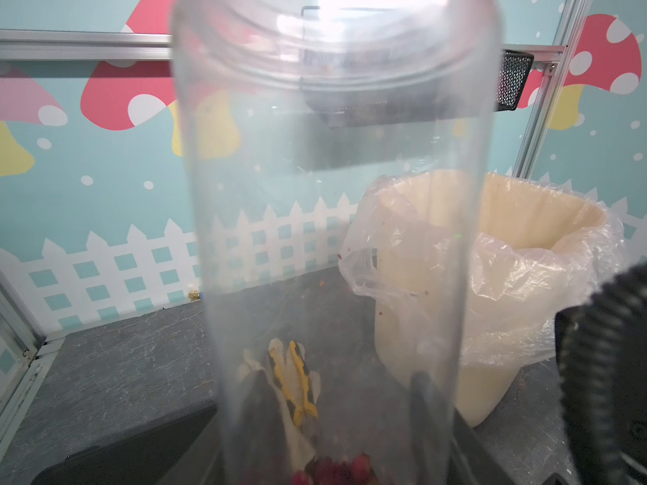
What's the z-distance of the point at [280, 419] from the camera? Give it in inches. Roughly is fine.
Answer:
Approximately 3 inches.
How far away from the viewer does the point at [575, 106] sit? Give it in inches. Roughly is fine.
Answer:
It's roughly 25 inches from the lens.
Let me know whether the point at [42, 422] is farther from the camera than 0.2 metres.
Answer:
yes
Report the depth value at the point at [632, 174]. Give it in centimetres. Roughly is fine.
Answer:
Around 56 centimetres.
